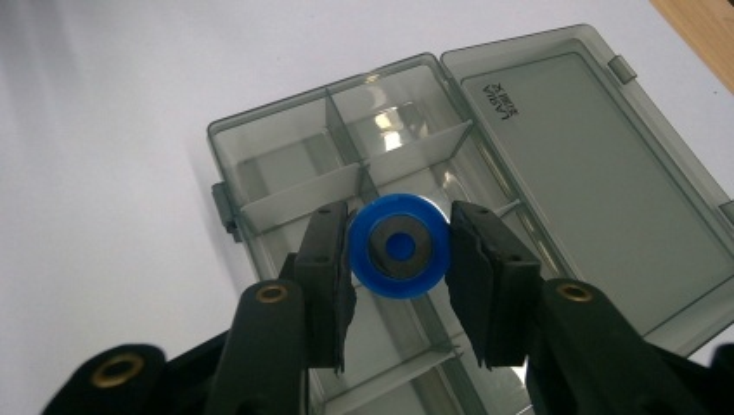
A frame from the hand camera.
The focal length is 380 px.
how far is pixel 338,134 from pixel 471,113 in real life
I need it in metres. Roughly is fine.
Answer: 0.07
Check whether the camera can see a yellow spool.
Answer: Nope
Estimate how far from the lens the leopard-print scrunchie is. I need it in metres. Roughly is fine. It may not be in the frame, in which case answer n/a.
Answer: n/a
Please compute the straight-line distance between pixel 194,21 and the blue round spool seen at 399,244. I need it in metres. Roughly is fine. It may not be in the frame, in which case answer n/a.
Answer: 0.25
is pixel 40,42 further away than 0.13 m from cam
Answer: Yep
